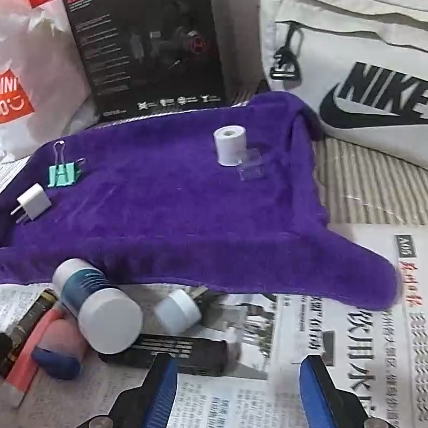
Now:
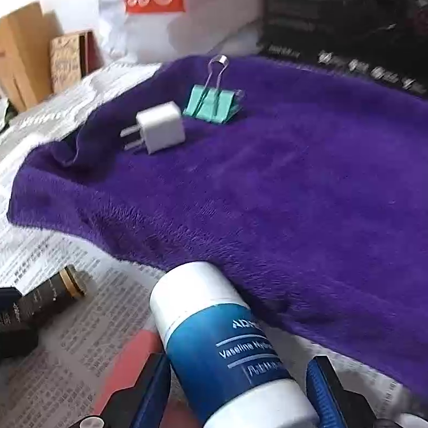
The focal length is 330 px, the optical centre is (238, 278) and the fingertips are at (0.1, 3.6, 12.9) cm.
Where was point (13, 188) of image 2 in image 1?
out of view
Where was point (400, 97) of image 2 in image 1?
[185, 115]
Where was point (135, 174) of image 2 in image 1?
[27, 237]
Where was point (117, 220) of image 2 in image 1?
[19, 260]
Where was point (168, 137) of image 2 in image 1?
[40, 206]
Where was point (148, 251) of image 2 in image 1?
[39, 273]
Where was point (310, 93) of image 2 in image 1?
[126, 140]
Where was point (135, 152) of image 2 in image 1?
[24, 223]
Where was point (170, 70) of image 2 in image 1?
[33, 160]
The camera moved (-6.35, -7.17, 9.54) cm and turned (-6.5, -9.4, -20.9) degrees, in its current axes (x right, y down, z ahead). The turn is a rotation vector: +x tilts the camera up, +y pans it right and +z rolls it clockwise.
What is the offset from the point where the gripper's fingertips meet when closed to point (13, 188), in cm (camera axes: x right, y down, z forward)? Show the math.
Match in image 1: out of view, so can't triangulate
Depth: about 18.2 cm
Right of the camera: about -15.6 cm
Down from the camera: about -6.2 cm
From the fingertips = (right, down, depth) - fingertips = (-15.6, -6.2, 18.2) - (0.1, 3.6, 12.9) = (-15.7, -9.8, 5.3) cm
Between the fingers? no
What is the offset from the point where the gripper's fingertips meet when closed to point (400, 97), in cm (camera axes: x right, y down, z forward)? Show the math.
Match in image 1: (185, 115)
Lens distortion: too large to triangulate
Depth: about 21.2 cm
Right of the camera: about 13.0 cm
Down from the camera: about -14.6 cm
From the fingertips = (right, down, depth) - fingertips = (13.0, -14.6, 21.2) - (0.1, 3.6, 12.9) = (12.9, -18.2, 8.3) cm
Between the fingers? no
